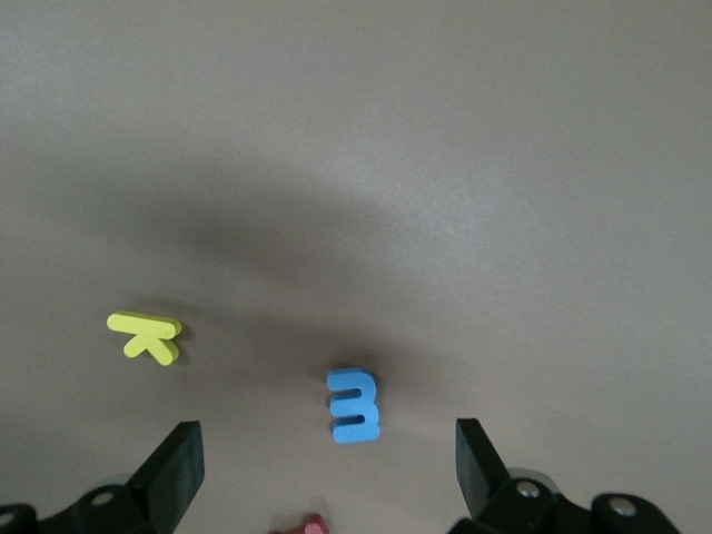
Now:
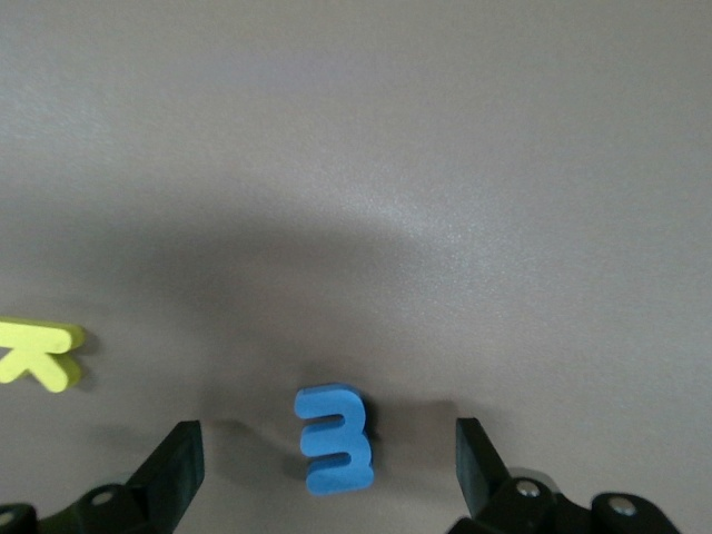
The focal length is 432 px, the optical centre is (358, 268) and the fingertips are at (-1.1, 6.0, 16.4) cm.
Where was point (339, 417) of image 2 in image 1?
[357, 391]
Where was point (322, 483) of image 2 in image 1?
[344, 435]
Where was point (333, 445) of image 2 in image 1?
[352, 410]
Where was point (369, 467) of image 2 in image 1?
[377, 426]
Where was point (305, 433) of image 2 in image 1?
[333, 400]
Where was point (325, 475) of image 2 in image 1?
[346, 429]
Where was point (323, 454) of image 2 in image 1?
[345, 415]
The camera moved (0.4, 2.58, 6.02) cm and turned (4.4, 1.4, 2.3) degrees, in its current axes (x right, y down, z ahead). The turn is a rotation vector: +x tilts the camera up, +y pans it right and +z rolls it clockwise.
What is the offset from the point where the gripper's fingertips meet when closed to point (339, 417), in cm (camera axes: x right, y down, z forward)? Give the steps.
In image 1: (357, 391)
Lens distortion: small
Corrected for the turn = (357, 391) rotated by (-4.4, -1.4, -2.3) degrees = (352, 428)
Parallax in x = 352 - 339 = 13 px
Pixels from centre = 352 - 358 = -6 px
Depth = (focal length × move right - pixels from centre × move ahead) / parallax = (432 × 0.4 - (-6) × 6.02) / 13 = (172.8 - (-36.12)) / 13 = 208.92 / 13 = 16.1 cm
Right of the camera = (x - centre x) × depth / focal length = (339 - 358) × 16.1 / 432 = -0.7 cm
Down from the camera = (y - centre y) × depth / focal length = (417 - 268) × 16.1 / 432 = 5.6 cm
Offset = (right, down, depth) - fingertips = (-0.7, 5.6, 16.1) - (-1.1, 6.0, 16.4) = (0.4, -0.4, -0.3) cm
Between the fingers? yes
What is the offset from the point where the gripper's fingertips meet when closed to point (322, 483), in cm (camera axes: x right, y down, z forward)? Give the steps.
In image 1: (344, 435)
Lens distortion: small
Corrected for the turn = (344, 435) rotated by (-4.4, -1.4, -2.3) degrees = (340, 475)
Parallax in x = 340 - 322 = 18 px
Pixels from centre = 340 - 358 = -18 px
Depth = (focal length × move right - pixels from centre × move ahead) / parallax = (432 × 0.4 - (-18) × 6.02) / 18 = (172.8 - (-108.36)) / 18 = 281.16 / 18 = 15.6 cm
Right of the camera = (x - centre x) × depth / focal length = (322 - 358) × 15.6 / 432 = -1.3 cm
Down from the camera = (y - centre y) × depth / focal length = (483 - 268) × 15.6 / 432 = 7.8 cm
Offset = (right, down, depth) - fingertips = (-1.3, 7.8, 15.6) - (-1.1, 6.0, 16.4) = (-0.2, 1.8, -0.8) cm
Between the fingers? maybe
